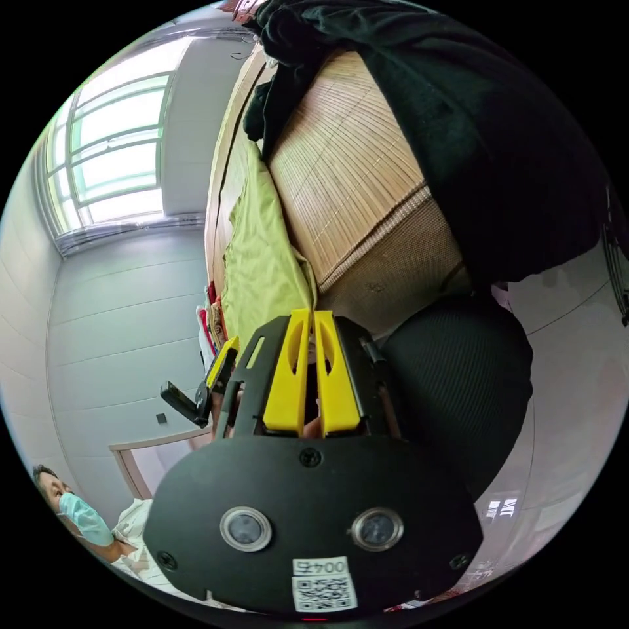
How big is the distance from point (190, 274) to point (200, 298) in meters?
0.34

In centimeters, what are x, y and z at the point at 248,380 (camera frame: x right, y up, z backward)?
(-2.9, -2.5, -7.2)

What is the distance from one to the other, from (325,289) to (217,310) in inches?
30.55

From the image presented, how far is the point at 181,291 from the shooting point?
167.9cm

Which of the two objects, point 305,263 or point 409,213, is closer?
point 409,213

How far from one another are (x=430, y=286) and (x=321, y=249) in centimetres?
9.9

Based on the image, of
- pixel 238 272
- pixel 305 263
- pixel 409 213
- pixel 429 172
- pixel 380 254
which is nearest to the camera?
pixel 429 172

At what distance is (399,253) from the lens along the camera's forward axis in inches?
4.31

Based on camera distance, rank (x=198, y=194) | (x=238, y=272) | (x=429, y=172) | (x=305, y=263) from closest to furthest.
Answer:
(x=429, y=172)
(x=305, y=263)
(x=238, y=272)
(x=198, y=194)

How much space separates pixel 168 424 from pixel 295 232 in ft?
6.58

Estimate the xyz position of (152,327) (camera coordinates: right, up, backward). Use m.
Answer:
(-1.668, -0.076, -1.401)

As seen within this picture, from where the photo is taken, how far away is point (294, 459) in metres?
0.04

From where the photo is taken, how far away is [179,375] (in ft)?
4.66

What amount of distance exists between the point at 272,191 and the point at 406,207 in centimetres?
16.0

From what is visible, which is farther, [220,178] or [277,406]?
[220,178]

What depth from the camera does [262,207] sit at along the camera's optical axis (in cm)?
17.9

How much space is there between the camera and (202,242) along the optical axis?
196.4 centimetres

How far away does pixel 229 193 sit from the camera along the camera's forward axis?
45.1 cm

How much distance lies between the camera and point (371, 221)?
0.316 feet

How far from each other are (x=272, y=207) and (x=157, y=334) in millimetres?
2011

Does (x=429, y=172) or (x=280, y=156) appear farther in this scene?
(x=280, y=156)

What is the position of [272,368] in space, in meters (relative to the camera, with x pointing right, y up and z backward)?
(-0.020, -0.021, -0.078)

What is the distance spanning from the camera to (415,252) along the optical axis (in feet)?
0.35
